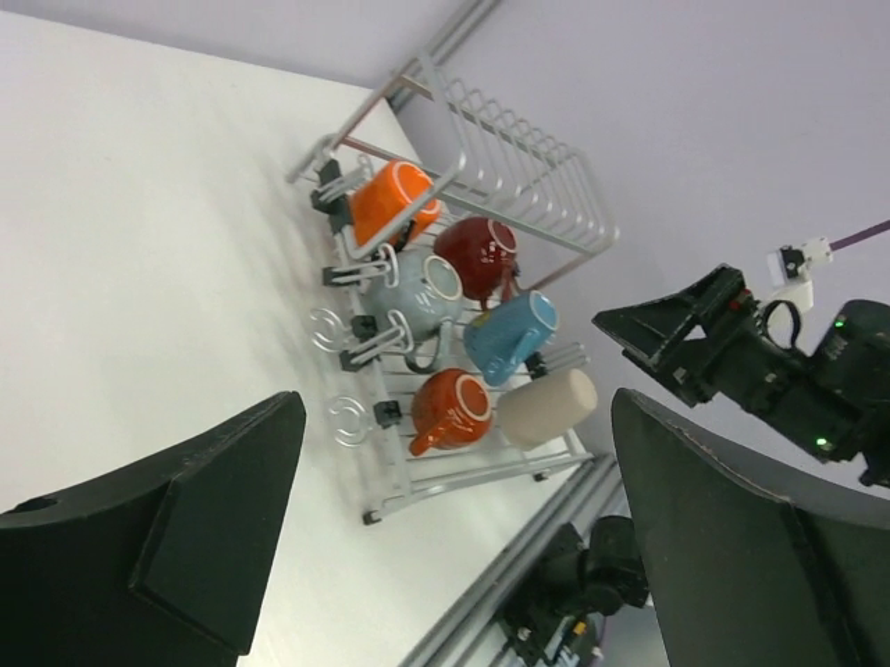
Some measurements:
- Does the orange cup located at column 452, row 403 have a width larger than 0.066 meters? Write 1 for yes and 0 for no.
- 1
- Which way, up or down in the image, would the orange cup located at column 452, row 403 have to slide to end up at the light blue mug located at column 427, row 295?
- Up
